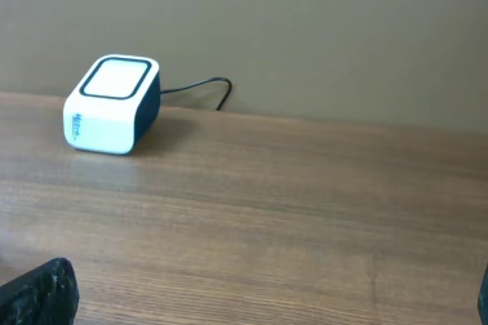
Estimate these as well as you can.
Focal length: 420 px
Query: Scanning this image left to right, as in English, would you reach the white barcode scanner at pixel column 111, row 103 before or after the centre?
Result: Before
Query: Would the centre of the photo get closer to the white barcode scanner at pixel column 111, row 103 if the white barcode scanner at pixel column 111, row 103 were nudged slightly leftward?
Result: No
